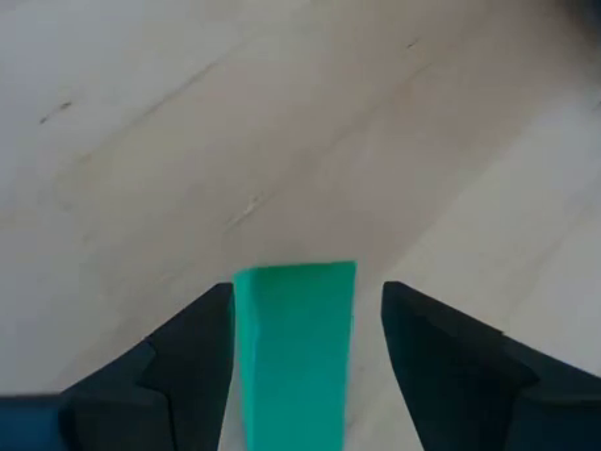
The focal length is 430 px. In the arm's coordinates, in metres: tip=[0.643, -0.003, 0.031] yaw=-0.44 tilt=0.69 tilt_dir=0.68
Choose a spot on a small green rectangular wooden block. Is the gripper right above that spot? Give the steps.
Small green rectangular wooden block: at (295, 362)
Where the gripper would land: (285, 312)
Error right in the picture: about 0.004 m
Error up in the picture: about -0.014 m
Picture right, in the arm's axes = (cos(yaw), sin(yaw)) = (cos(-0.44), sin(-0.44)) = (0.905, -0.426)
Picture up, in the arm's axes = (-sin(yaw), cos(yaw)) = (0.426, 0.905)
Move = error right * picture right + error up * picture up = 0.004 * (0.905, -0.426) + (-0.014) * (0.426, 0.905) = (-0.002, -0.014) m
Goal = tip + move = (0.643, -0.003) + (-0.002, -0.014) = (0.641, -0.017) m
Length of the move = sqrt((-0.002)^2 + (-0.014)^2) = 0.014 m
Lined up (within 0.02 m)? 0.014 < 0.02, so yes
